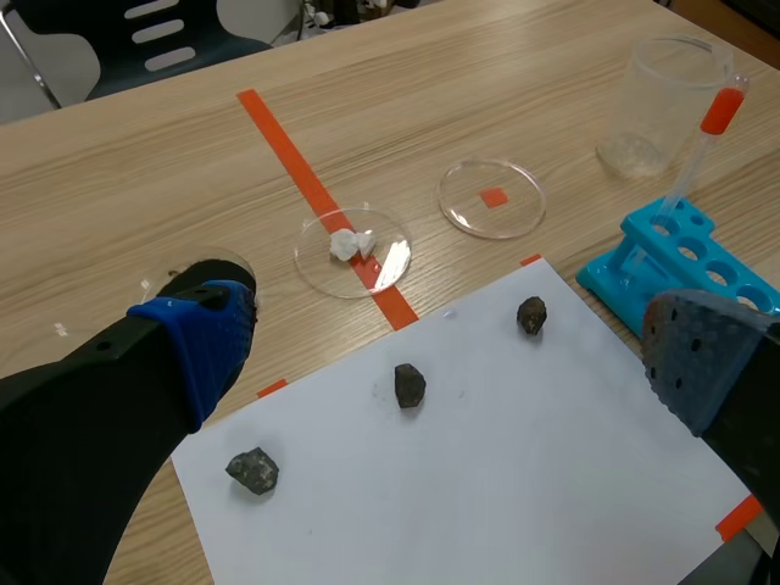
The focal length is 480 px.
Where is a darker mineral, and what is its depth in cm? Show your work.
Position in the image: (250, 468)
Edges: (236, 455), (274, 485)
Size in the image = sqrt((274 - 236)^2 + (485 - 455)^2) = 48 px
Real size ≈ 2.8 cm
Depth = focal length * real size / size in the image = 480 * 2.8 / 48 = 28.0 cm
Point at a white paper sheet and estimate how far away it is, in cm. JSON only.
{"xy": [540, 468], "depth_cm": 28.3}
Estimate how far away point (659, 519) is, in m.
0.268
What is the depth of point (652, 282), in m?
0.333
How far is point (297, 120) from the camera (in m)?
0.458
